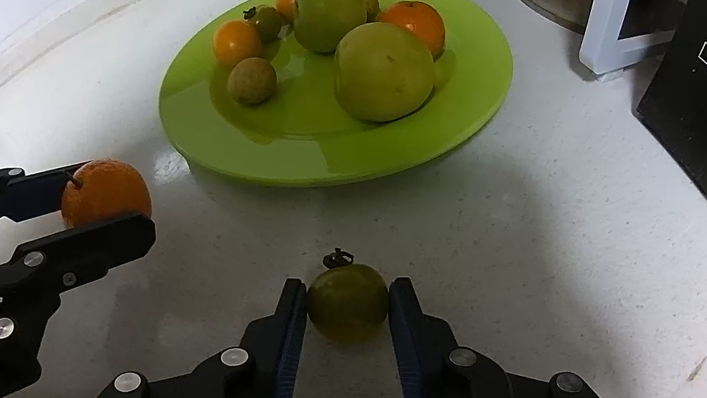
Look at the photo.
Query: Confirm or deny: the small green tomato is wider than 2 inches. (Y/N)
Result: N
